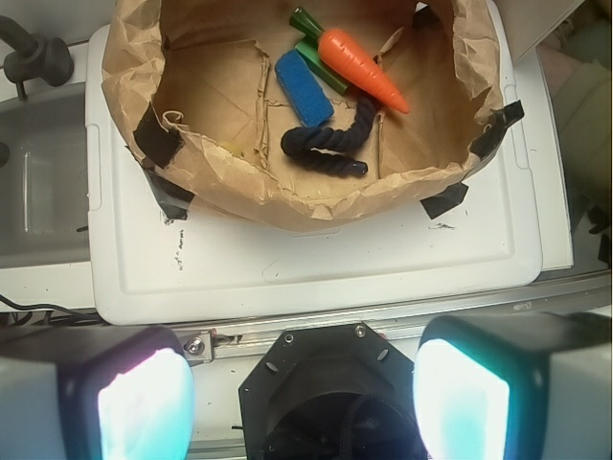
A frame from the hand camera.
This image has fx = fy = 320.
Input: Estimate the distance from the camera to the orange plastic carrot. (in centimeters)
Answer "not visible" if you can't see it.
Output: approx. 25.0cm
